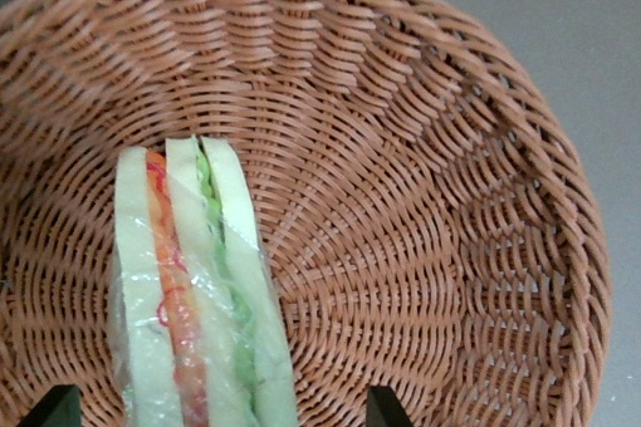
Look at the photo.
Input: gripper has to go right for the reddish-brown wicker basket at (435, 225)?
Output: Yes
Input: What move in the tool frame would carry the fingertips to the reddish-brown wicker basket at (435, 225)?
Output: 9.3 cm to the right, 5.0 cm up and 7.2 cm forward
